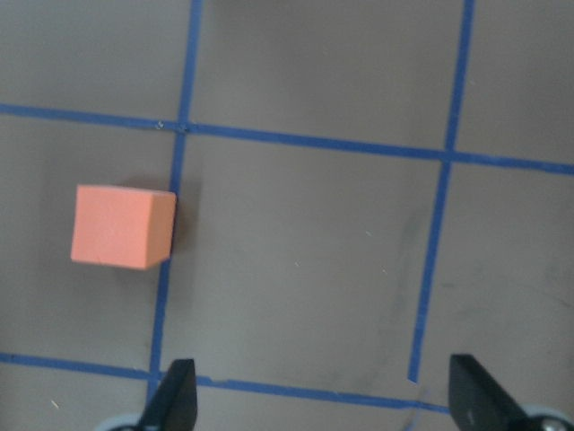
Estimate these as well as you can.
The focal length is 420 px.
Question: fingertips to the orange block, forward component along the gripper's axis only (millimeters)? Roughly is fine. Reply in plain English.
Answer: The forward distance from the fingertips along the tool axis to the orange block is 171 mm.

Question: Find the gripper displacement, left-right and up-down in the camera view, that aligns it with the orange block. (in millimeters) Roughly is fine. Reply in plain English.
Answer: The alignment correction needed for the orange block in the gripper frame is 143 mm to the left and 35 mm up.

